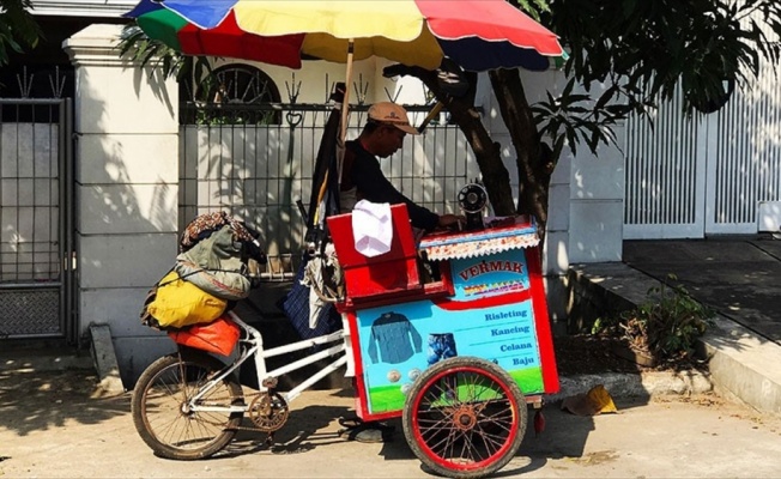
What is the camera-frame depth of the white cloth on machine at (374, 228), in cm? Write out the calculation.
Opposite edges: (368, 200), (368, 257)
True size across the view ≈ 29.3 cm
Apparent size = 257 - 200 = 57 px
Focal length ≈ 1150 px
Distance from the camera = focal length × true size / apparent size = 1150 × 29.3 / 57 = 591.1 cm
